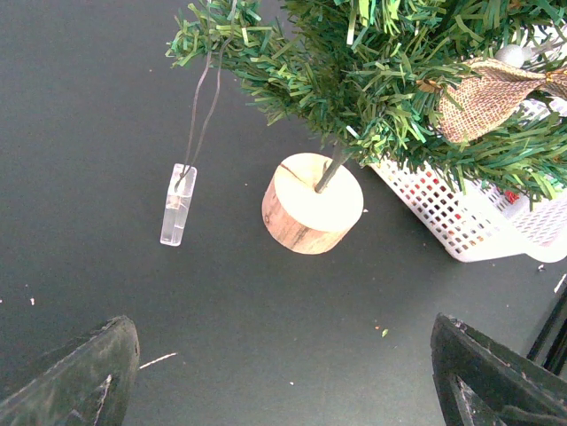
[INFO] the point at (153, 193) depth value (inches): 14
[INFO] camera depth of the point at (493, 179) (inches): 7
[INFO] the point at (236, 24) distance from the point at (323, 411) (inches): 11
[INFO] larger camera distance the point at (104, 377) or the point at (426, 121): point at (426, 121)
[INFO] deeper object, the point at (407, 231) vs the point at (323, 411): point at (407, 231)
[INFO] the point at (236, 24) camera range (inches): 6
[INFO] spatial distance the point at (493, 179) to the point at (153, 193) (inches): 11
